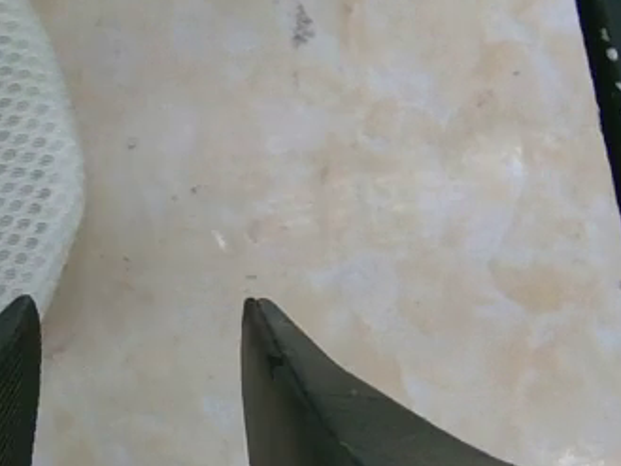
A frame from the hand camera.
1. What's the distance to the spot at x=14, y=208 from the camera position?
A) 199mm
B) 384mm
A) 199mm
2. Which of the spot at x=537, y=17 or the spot at x=21, y=355 is the shorter distance from the camera?
A) the spot at x=537, y=17
B) the spot at x=21, y=355
B) the spot at x=21, y=355
3. Tell me the distance from the camera to the spot at x=480, y=244.
A) 517mm
B) 253mm
C) 123mm
B) 253mm
4. need distance the spot at x=21, y=355 to the spot at x=14, y=208
A) 378mm
B) 155mm
C) 99mm
D) 242mm
C) 99mm
5. Estimate depth: the spot at x=136, y=459.
A) 238mm
B) 415mm
C) 136mm
A) 238mm
6. If I drew a straight line from the spot at x=370, y=144 to the spot at x=136, y=459, how long would it be?
A) 59mm
B) 225mm
C) 439mm
D) 115mm
D) 115mm
